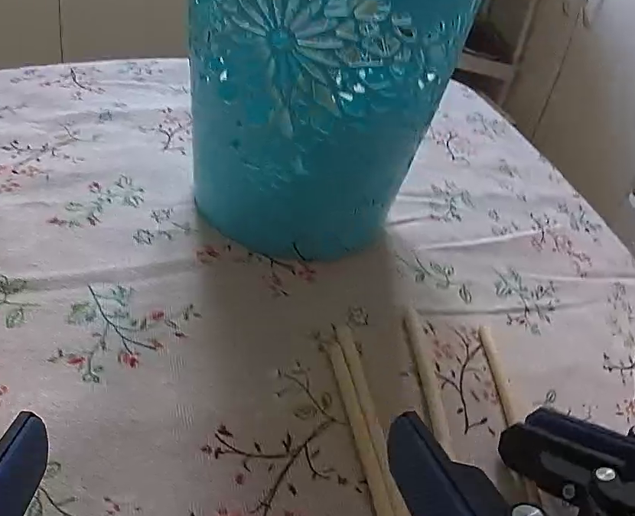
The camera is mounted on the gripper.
Next, the distance between the spot at <270, 442> and the spot at <280, 378>. Report lengths in millimeters. No need to be exact. Tell me briefly.
Answer:
My estimate is 26 mm.
Work out how far the spot at <278, 82> is from the camera's viewpoint. Report lengths in millimeters. No need to be exact. Tell me briefly.
Answer:
It's 157 mm away.
I'm trying to figure out how much farther back the spot at <529, 242> is than the spot at <270, 442>. Any idea? Report lengths in millimeters. No need to be exact. Tell me briefly.
Answer:
The spot at <529, 242> sits 132 mm further back.
The spot at <60, 202> — depth? Report lengths in millimeters. No need to be exact. Tell me briefly.
Answer:
Around 206 mm.
From this vantage point, how far off is the spot at <226, 202>? Report lengths in millimeters. No need to be exact. Tell me briefly.
Answer:
Approximately 206 mm.
